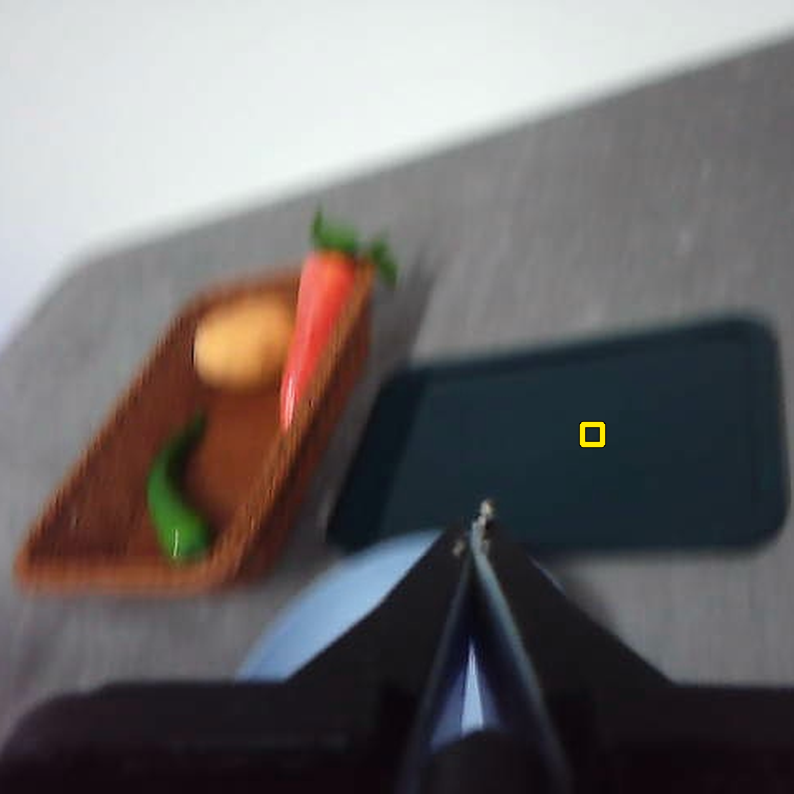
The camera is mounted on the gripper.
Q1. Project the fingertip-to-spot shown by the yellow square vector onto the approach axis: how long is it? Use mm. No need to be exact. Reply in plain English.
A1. Along the gripper's pointing direction, the spot shown by the yellow square lies ahead of the fingertips by 289 millimeters.

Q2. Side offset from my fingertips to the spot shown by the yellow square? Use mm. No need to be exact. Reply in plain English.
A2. Compared with the fingertips, the spot shown by the yellow square sits off to the side by 69 millimeters right.

